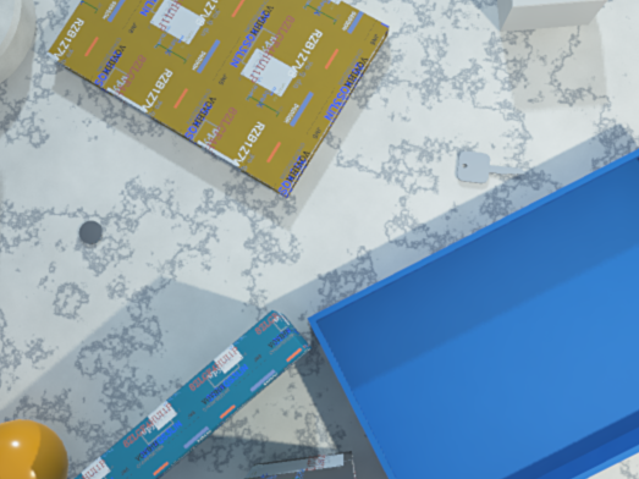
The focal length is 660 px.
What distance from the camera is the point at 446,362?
53.6cm

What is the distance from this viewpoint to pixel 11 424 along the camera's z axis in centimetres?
49.6

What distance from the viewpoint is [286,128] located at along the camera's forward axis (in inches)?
21.88

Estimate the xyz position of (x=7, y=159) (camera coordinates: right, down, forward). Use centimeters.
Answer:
(-27.6, -7.1, 57.8)

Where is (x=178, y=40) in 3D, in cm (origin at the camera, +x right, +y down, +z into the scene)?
(-12.1, -17.1, 57.1)

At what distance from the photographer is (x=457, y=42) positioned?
0.579 m

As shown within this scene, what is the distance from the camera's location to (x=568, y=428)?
1.722 feet

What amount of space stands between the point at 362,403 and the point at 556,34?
35.2 centimetres

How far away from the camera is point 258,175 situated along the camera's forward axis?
55.1 cm

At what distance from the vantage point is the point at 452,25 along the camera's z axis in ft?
1.907

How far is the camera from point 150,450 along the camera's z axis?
0.444m
